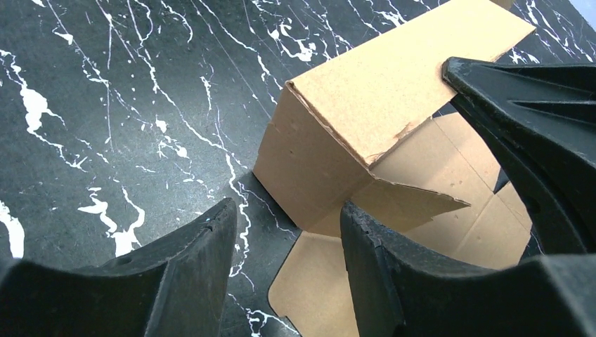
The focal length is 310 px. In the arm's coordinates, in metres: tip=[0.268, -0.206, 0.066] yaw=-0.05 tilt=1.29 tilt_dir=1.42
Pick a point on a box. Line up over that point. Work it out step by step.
Box: pixel (354, 145)
Where the gripper would land: (260, 228)
Error right in the image: about 0.014 m
Error up in the image: about 0.017 m
Image right, in the arm's axes = (cos(yaw), sin(yaw)) = (cos(-0.05), sin(-0.05)) = (0.999, -0.050)
Image up, in the arm's axes = (-sin(yaw), cos(yaw)) = (0.050, 0.999)
Move = error right * image right + error up * image up = 0.014 * (0.999, -0.050) + 0.017 * (0.050, 0.999) = (0.015, 0.016) m
Target = tip + move = (0.268, -0.206) + (0.015, 0.016) = (0.283, -0.190) m
Distance to move = sqrt(0.015^2 + 0.016^2) = 0.022 m
Lined up already (within 0.02 m)? 0.022 >= 0.02, so no
